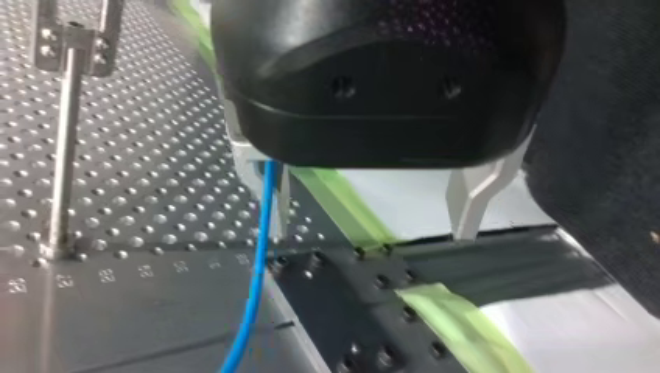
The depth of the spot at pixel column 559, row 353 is 343 millimetres.
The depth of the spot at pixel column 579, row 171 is 560 millimetres.
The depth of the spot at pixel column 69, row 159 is 226 millimetres.
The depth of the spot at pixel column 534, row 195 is 627 millimetres.
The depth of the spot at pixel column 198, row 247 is 296 millimetres.
